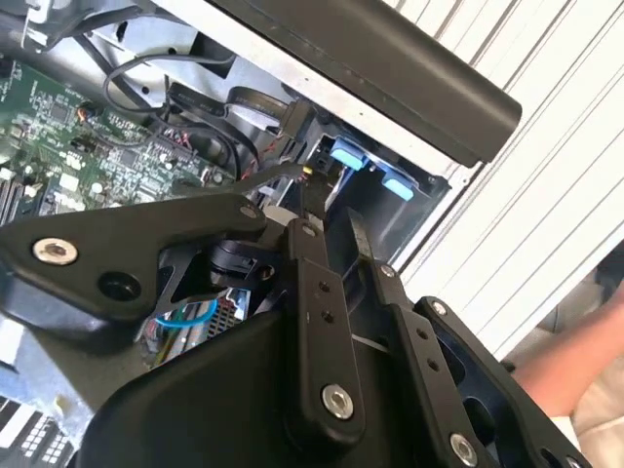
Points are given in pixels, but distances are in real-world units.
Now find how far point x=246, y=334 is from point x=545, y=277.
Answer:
Roughly 443 millimeters.
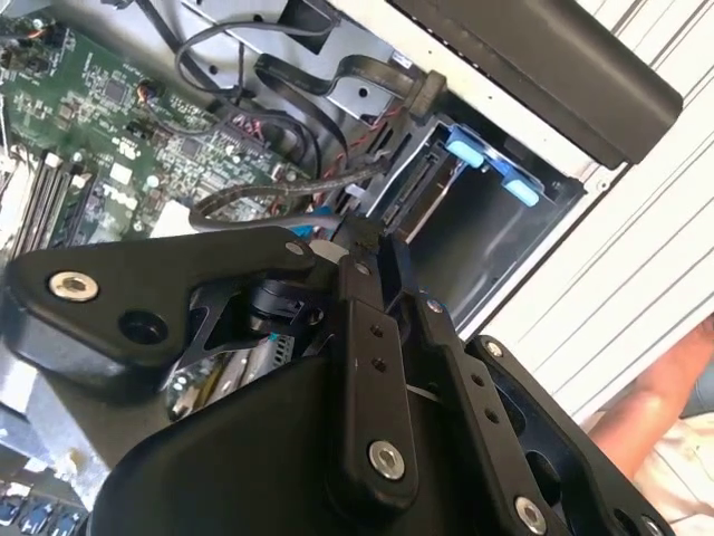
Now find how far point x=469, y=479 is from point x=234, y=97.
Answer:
Roughly 290 millimeters.
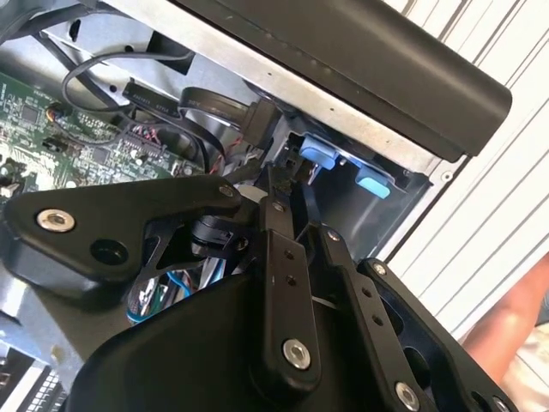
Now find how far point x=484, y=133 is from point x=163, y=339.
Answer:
Roughly 144 millimeters.
